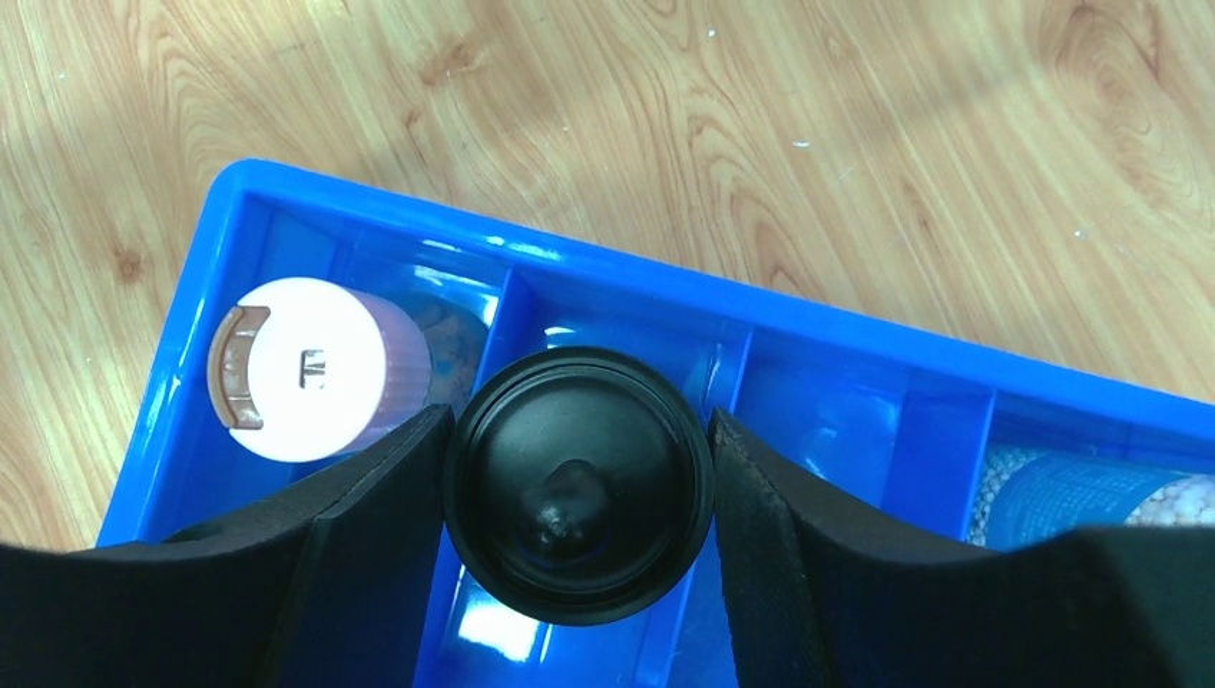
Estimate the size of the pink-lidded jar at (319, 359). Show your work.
Actual span ≈ 4.5 cm
Opposite edges: (319, 280), (319, 459)
Span in the image = 459 - 280 = 179 px
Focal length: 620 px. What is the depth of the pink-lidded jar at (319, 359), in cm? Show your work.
Depth = focal length × actual span / span in the image = 620 × 4.5 / 179 = 15.6 cm
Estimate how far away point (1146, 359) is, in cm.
26.1
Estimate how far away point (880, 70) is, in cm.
27.3
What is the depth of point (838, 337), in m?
0.178
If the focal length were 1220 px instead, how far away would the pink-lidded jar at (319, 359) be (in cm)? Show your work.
Depth = focal length × actual span / span in the image = 1220 × 4.5 / 179 = 30.7 cm
